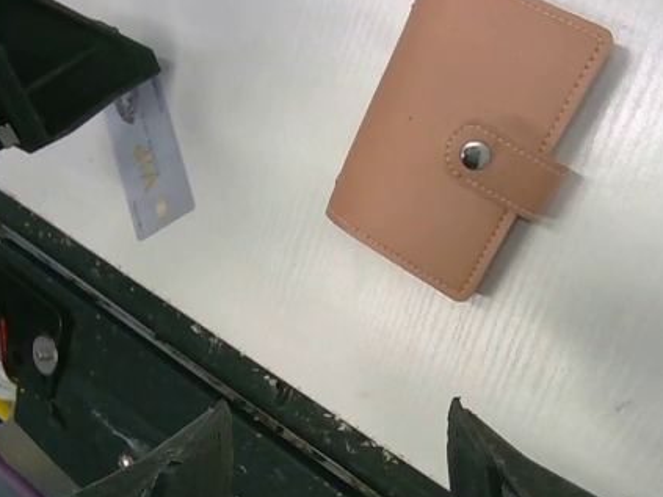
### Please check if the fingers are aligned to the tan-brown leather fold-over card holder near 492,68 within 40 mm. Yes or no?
No.

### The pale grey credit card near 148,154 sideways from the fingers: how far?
Left: 114 mm.

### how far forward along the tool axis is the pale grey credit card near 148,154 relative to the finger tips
225 mm.

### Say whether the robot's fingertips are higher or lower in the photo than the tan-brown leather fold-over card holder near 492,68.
Lower.

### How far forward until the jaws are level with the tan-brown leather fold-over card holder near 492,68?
129 mm.

